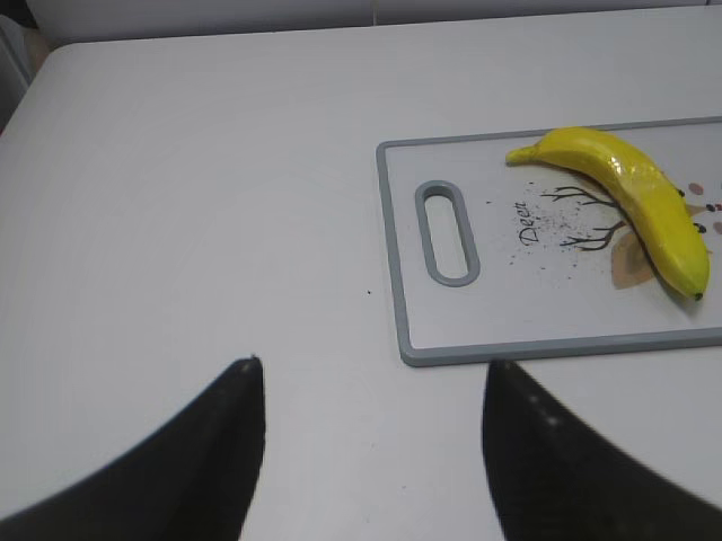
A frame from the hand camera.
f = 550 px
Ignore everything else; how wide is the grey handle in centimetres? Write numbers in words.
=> four centimetres
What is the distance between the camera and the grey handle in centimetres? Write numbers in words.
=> forty-six centimetres
